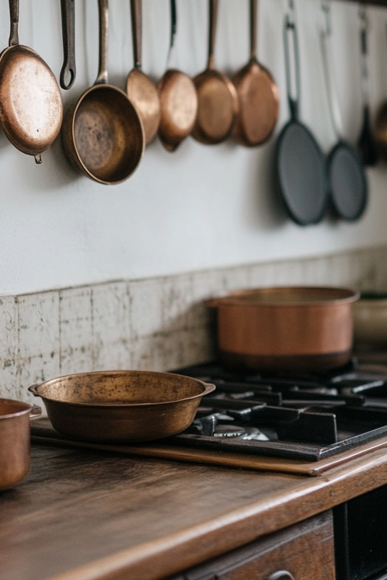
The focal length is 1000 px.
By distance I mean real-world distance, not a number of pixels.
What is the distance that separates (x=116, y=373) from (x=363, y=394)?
0.52 meters

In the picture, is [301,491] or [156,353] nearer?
[301,491]

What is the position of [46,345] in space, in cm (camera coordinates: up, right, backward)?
(-10, -27, -183)

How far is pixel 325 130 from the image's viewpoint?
2.56 m

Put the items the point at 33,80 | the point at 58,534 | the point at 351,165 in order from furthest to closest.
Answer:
1. the point at 351,165
2. the point at 33,80
3. the point at 58,534

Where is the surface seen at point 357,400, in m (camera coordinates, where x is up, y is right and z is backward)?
(-0.19, 0.29, -1.78)

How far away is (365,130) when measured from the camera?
267cm

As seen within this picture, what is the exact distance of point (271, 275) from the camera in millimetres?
2387

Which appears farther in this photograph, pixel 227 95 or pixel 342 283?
pixel 342 283

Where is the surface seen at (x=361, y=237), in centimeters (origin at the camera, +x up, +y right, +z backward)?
(14, 46, -273)

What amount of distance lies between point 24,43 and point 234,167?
0.66 metres

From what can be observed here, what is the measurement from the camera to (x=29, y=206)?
5.92 feet

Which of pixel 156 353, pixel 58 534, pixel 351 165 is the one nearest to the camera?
pixel 58 534

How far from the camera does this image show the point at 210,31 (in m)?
2.13

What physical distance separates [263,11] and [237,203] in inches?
18.7

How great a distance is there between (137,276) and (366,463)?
29.2 inches

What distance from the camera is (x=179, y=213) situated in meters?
2.14

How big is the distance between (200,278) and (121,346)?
29 centimetres

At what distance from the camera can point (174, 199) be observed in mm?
2124

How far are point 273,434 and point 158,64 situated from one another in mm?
845

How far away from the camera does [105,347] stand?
1.95 m

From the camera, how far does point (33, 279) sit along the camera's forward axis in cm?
183

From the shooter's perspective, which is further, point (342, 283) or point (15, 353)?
point (342, 283)
